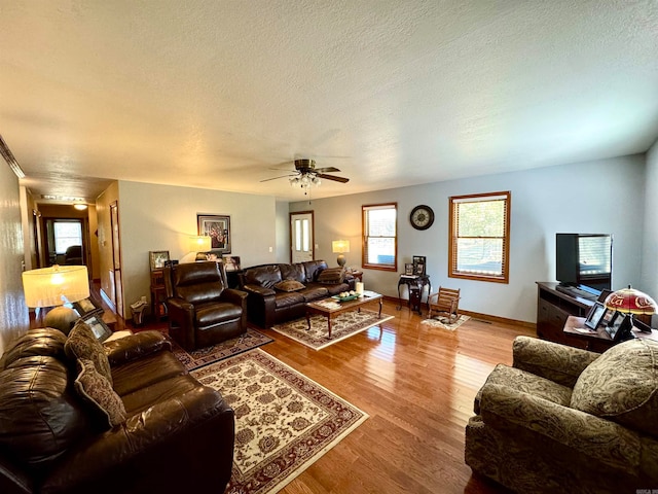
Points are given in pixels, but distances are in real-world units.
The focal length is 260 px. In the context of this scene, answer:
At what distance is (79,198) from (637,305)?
970cm

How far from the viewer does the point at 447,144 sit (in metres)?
2.88

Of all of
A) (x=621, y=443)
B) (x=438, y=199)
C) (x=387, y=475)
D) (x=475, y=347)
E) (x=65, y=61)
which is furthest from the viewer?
(x=438, y=199)

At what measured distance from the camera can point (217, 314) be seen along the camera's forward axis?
3492 millimetres

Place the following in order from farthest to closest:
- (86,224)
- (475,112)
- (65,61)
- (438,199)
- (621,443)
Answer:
(86,224)
(438,199)
(475,112)
(65,61)
(621,443)

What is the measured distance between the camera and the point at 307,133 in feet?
8.16

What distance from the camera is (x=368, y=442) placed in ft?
6.33

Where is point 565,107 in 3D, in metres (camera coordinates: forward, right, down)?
(2.04, 1.83, -1.08)

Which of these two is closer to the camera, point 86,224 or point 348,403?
point 348,403

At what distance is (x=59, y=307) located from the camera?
2635 millimetres

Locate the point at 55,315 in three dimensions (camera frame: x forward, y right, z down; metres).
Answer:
(2.30, -2.40, 0.60)

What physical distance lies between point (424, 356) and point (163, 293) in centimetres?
424

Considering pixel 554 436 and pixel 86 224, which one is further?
pixel 86 224

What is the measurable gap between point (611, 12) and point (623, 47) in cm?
37

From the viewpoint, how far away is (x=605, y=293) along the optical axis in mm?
2457

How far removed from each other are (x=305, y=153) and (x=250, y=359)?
8.35 feet

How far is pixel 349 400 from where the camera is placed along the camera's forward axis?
2.39 m

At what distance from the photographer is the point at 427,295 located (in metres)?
5.26

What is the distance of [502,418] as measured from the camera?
142cm

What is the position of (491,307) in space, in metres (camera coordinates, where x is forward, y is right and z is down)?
(4.55, 2.81, 1.04)

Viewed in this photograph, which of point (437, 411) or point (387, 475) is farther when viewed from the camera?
point (437, 411)

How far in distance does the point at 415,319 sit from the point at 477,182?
263 centimetres

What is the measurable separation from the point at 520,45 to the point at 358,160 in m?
2.18
